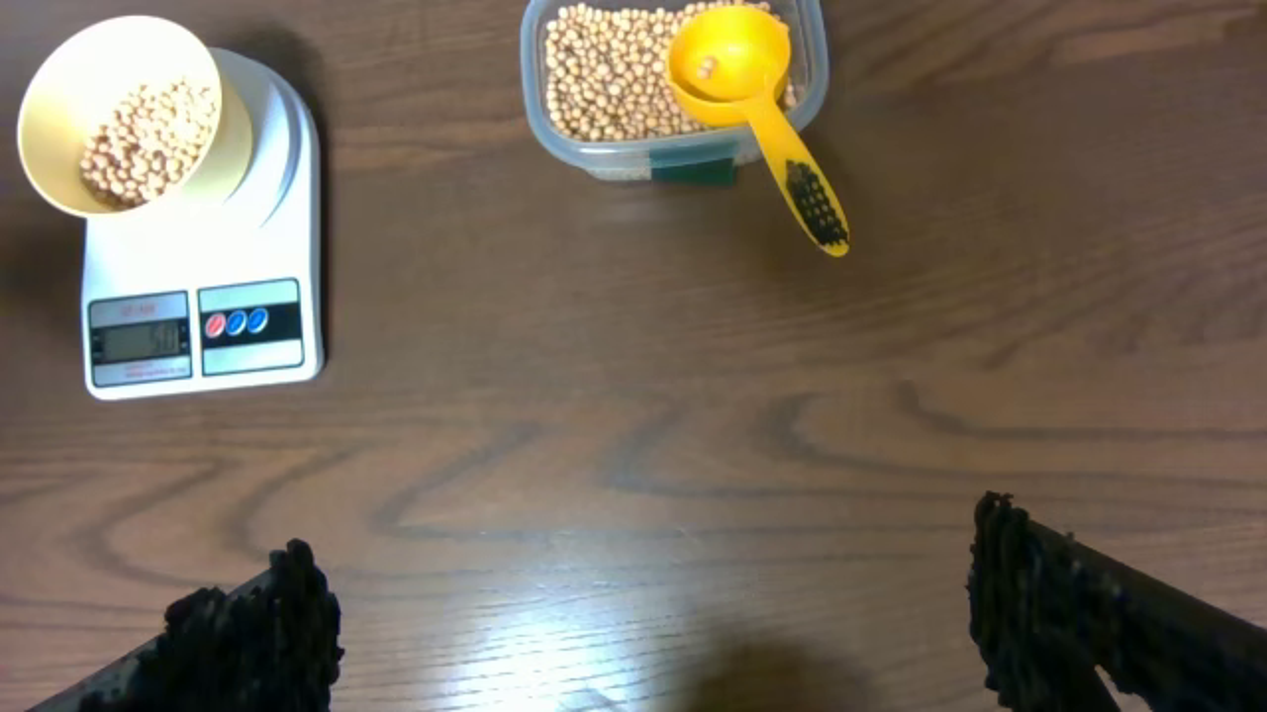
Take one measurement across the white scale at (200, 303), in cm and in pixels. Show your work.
True span: about 15.3 cm
Edges: (87, 226), (319, 221)
Span in the image = sqrt((319 - 87)^2 + (226 - 221)^2) = 232 px
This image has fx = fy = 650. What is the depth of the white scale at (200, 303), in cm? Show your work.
Distance from the camera = focal length * true span / span in the image = 650 * 15.3 / 232 = 42.9 cm
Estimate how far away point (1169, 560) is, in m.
0.338
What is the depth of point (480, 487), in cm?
38.0
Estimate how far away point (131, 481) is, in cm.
40.1
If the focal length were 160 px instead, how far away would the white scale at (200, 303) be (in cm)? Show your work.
Distance from the camera = focal length * true span / span in the image = 160 * 15.3 / 232 = 10.6 cm
